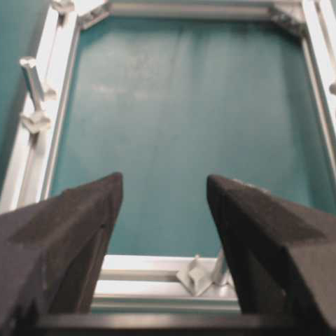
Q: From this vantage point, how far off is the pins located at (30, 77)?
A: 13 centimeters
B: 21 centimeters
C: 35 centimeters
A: C: 35 centimeters
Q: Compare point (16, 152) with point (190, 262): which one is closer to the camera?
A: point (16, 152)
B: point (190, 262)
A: B: point (190, 262)
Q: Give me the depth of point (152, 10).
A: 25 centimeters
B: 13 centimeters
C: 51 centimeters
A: C: 51 centimeters
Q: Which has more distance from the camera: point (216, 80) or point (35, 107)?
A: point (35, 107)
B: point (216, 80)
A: B: point (216, 80)
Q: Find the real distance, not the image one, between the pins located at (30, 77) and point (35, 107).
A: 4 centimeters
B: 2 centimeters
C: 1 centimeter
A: A: 4 centimeters
